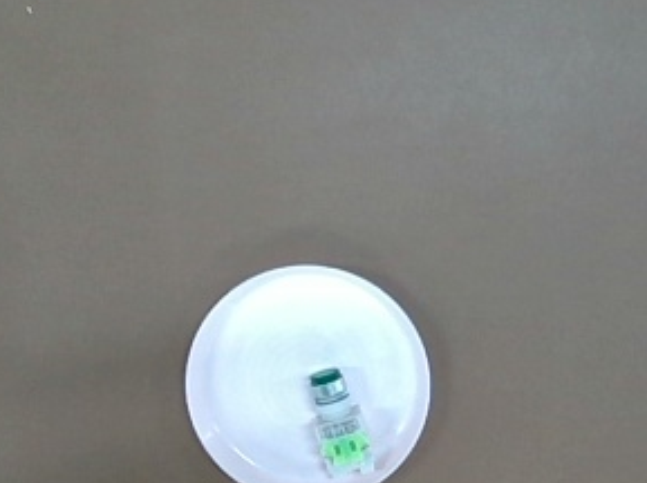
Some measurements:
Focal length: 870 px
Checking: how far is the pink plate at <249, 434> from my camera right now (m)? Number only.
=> 0.658
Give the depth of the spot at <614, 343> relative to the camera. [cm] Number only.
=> 65.1
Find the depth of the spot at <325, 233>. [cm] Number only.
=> 65.5
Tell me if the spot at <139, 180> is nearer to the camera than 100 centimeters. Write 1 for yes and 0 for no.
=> 1
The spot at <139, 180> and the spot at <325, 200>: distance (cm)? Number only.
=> 14.0
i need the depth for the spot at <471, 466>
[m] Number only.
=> 0.662
